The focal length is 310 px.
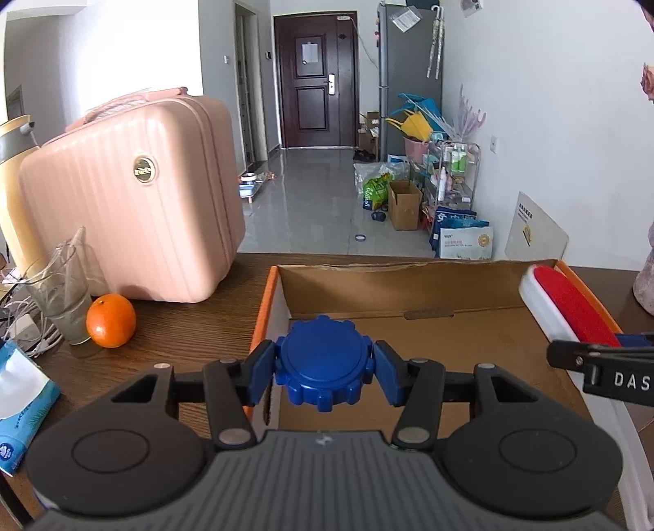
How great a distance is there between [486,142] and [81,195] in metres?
1.857

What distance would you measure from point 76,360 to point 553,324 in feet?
1.563

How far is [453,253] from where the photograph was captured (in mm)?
1474

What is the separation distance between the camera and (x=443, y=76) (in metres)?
2.128

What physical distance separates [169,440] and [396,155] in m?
2.891

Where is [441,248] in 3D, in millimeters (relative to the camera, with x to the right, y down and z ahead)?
(592, -121, 1478)

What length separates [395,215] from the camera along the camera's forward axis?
6.787 feet

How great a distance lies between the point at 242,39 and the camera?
2.699 meters

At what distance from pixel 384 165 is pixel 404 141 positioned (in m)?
0.317

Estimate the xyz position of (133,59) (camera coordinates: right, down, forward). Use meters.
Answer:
(-1.683, -1.873, 1.790)

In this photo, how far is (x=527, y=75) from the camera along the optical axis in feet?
2.991

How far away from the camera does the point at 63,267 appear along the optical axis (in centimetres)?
27.1

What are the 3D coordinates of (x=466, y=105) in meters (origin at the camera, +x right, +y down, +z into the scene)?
(0.978, -1.158, 1.731)

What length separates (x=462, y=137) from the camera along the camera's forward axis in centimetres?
183.4

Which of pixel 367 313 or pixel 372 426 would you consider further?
pixel 367 313

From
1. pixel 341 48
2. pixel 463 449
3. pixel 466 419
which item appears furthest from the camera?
pixel 341 48

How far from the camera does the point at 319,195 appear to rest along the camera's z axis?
8.994ft

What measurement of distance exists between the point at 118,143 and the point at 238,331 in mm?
232

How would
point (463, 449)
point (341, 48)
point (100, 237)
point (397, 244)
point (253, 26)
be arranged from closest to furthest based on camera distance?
1. point (463, 449)
2. point (100, 237)
3. point (397, 244)
4. point (253, 26)
5. point (341, 48)

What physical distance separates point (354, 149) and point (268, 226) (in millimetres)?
2511

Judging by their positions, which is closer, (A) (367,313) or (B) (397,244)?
(A) (367,313)

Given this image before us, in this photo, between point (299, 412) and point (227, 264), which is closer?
point (299, 412)

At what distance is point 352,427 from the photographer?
0.225 meters
